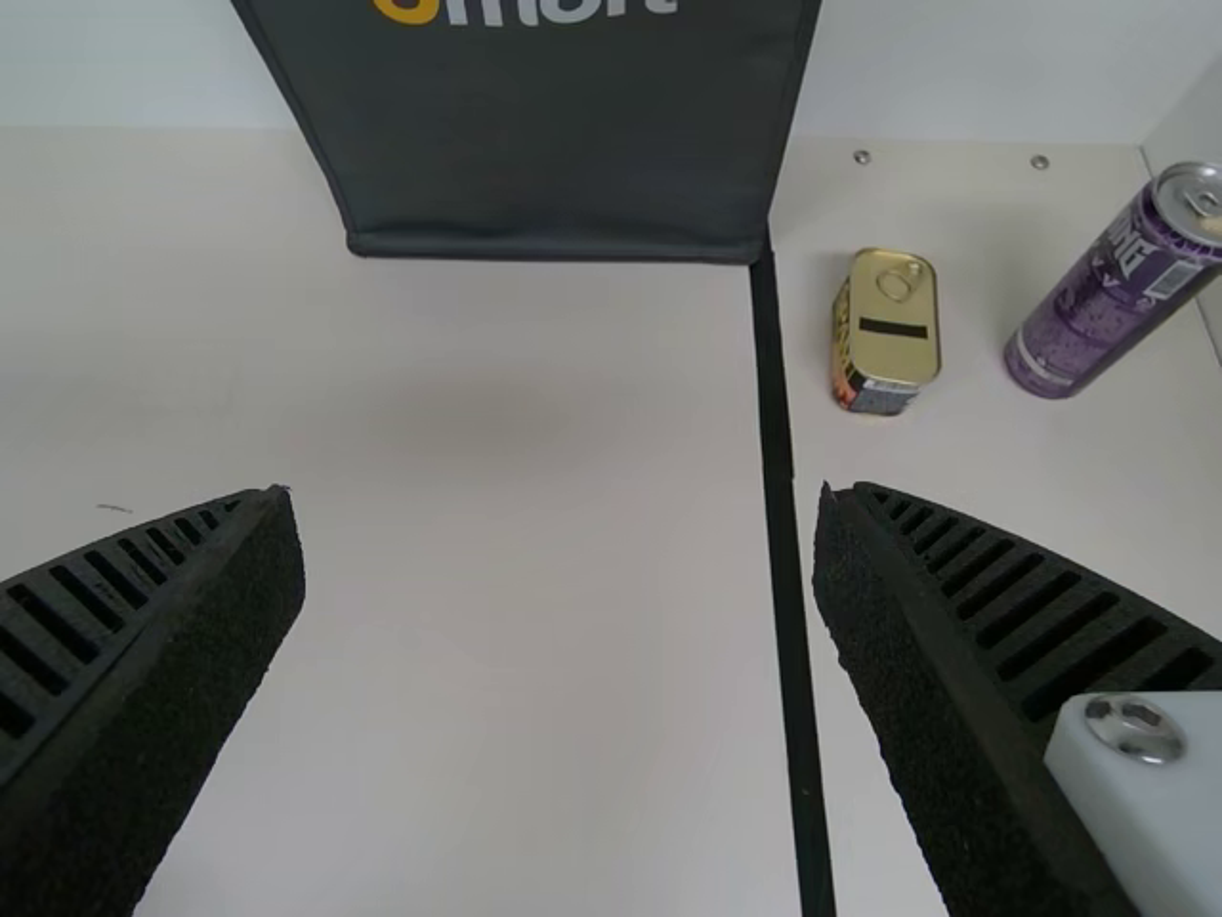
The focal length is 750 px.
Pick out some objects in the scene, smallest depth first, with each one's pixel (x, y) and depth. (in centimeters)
- purple beverage can: [1165, 245], 37.0 cm
- black fabric bin: [449, 128], 44.8 cm
- gold tin can: [886, 325], 46.3 cm

